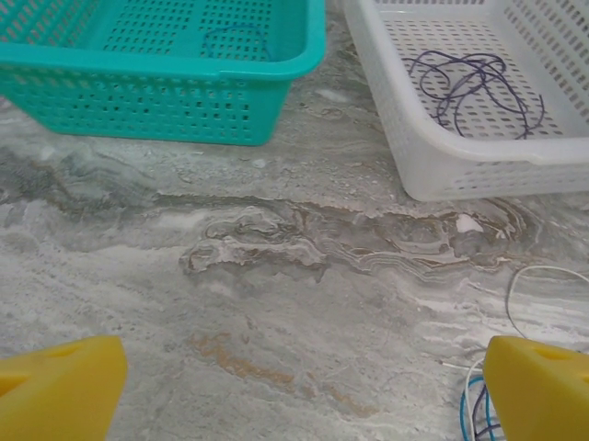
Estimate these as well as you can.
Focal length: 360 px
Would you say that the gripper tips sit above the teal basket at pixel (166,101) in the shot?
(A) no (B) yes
A
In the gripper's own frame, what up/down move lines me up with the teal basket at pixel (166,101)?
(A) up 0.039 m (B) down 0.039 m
A
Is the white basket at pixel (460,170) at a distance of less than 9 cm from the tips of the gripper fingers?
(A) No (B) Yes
A
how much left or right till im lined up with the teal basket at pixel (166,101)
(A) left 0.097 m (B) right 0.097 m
A
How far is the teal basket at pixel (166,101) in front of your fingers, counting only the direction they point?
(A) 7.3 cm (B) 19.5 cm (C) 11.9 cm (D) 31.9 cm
B
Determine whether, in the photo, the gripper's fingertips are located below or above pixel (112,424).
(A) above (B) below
A
